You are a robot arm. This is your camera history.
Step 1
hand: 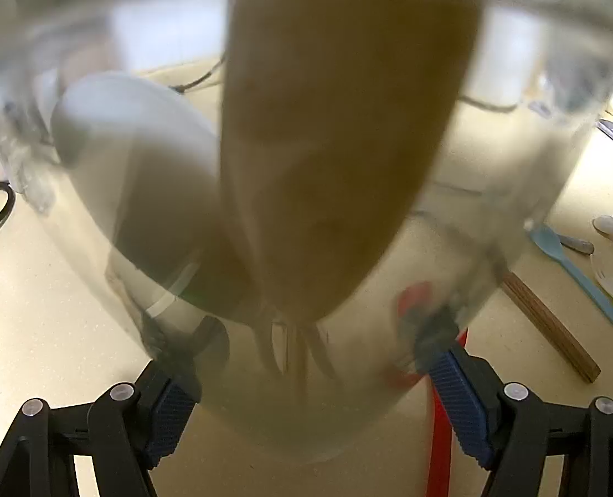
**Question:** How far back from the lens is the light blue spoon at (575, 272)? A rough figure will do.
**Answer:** 18 centimeters

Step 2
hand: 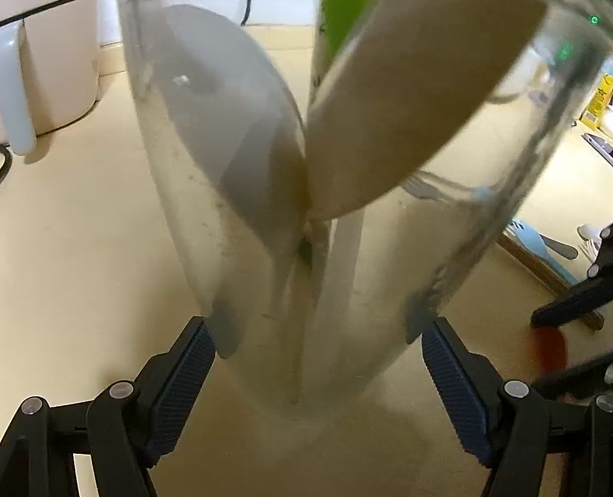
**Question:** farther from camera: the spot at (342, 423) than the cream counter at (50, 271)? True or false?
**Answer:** False

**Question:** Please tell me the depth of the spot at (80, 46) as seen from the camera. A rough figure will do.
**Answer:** 23 centimeters

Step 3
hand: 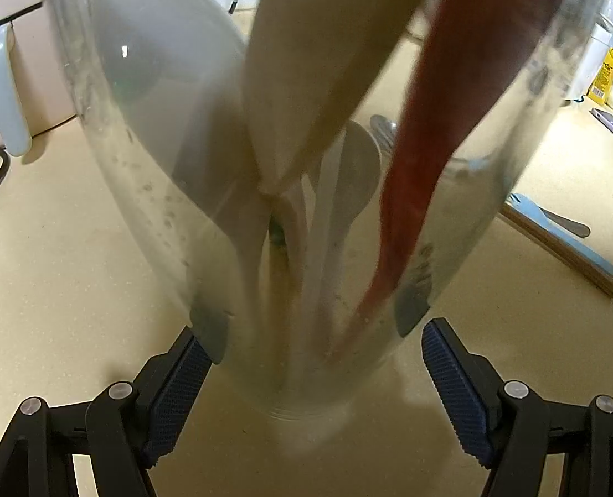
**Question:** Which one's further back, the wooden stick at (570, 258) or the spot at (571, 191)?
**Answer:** The spot at (571, 191)

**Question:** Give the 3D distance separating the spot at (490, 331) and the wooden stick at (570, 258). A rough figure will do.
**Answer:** 10 centimeters

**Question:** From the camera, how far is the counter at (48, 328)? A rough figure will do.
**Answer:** 13 centimeters

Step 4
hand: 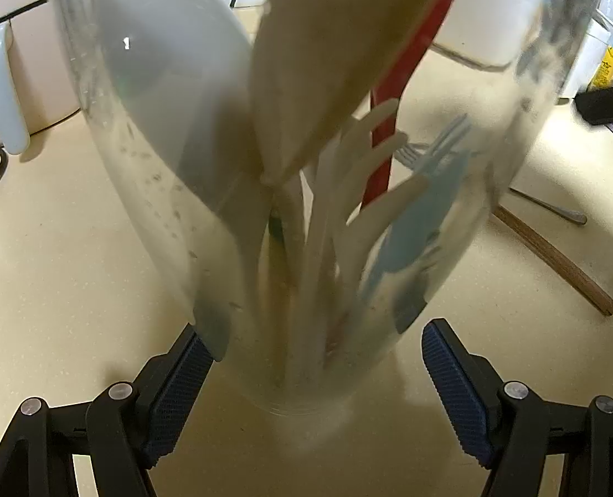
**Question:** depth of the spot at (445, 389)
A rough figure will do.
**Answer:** 9 centimeters

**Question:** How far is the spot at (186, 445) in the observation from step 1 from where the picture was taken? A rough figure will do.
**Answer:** 12 centimeters

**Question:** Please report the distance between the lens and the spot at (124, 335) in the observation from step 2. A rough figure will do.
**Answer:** 14 centimeters

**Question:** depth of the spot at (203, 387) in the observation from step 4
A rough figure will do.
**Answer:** 13 centimeters

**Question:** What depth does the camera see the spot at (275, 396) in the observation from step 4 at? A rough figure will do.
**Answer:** 13 centimeters

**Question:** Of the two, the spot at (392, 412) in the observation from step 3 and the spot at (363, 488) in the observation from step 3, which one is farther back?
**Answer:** The spot at (392, 412) in the observation from step 3

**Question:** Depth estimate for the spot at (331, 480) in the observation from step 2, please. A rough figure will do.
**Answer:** 11 centimeters

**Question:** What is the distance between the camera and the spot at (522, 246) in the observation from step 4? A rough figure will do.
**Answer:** 19 centimeters

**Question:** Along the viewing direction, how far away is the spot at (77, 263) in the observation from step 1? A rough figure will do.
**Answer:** 19 centimeters

